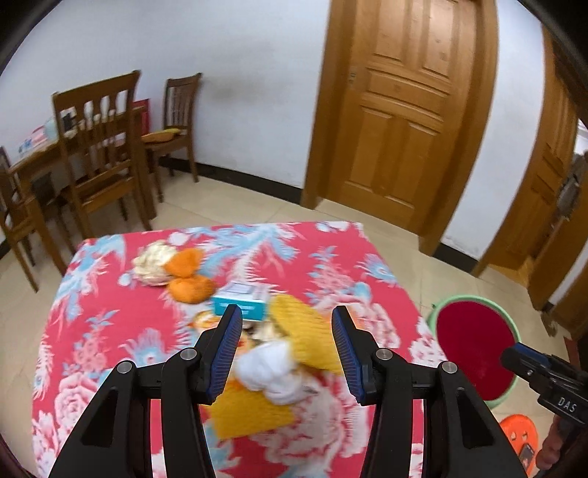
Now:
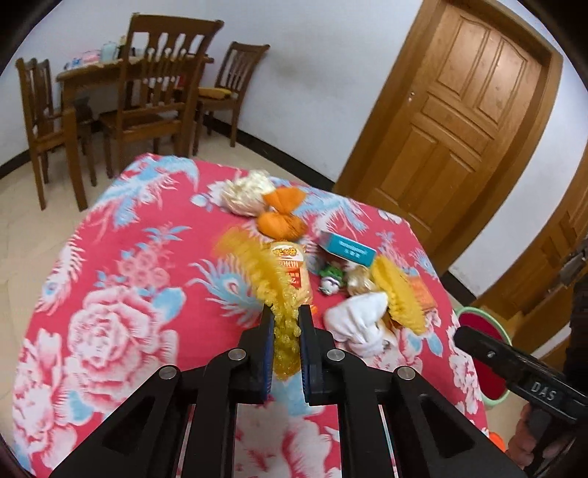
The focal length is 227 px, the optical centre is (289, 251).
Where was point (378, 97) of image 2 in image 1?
[318, 90]
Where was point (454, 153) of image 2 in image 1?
[412, 121]
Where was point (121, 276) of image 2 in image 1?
[77, 364]
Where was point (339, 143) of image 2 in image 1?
[295, 149]
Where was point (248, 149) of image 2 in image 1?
[213, 180]
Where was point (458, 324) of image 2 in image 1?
[429, 333]
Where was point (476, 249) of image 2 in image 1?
[463, 212]
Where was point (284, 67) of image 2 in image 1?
[221, 90]
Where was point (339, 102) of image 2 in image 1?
[282, 107]
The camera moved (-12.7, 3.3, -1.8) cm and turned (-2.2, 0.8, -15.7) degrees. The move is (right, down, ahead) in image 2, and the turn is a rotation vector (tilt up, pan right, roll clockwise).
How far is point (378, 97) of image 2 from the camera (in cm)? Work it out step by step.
Match in image 1: (318, 90)
Lens distortion: too large to triangulate
Depth by eye: about 105.3 cm
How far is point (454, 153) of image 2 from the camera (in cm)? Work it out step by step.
Match in image 1: (412, 121)
Lens distortion: too large to triangulate
Depth by eye: about 109.8 cm
